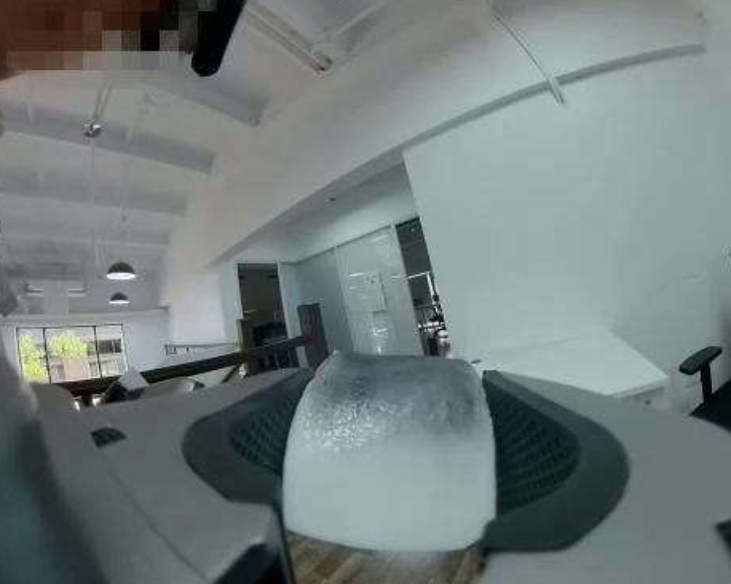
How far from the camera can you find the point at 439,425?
75 millimetres

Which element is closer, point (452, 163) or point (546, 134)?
point (546, 134)

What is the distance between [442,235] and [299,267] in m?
4.975

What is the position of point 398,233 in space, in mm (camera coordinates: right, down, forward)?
(582, -1050, 4226)

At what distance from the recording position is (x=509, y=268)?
47.10 inches

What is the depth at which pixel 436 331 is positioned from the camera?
14.426 ft

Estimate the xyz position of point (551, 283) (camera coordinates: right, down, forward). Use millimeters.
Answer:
(986, -18, 1065)

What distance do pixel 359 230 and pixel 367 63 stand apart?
10.022 feet

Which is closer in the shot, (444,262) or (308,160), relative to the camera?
(444,262)

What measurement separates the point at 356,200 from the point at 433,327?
2.854 meters

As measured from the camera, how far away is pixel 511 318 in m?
1.218

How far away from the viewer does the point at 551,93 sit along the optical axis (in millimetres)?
865

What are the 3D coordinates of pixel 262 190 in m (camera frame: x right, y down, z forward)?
(-1.232, -1.143, 2.593)

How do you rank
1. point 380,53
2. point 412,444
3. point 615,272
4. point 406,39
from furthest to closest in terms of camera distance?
point 380,53 → point 406,39 → point 615,272 → point 412,444

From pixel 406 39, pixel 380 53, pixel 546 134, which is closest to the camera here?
pixel 546 134

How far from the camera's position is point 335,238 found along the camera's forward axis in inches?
192.70

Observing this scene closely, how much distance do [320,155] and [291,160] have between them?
1.516ft

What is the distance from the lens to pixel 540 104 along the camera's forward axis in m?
0.924

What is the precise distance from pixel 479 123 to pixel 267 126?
2597 mm

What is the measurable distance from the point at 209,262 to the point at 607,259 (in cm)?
487.3

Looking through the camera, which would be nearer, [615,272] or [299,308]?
[615,272]

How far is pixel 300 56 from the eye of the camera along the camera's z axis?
1.652 m

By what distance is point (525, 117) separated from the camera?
99.4 cm
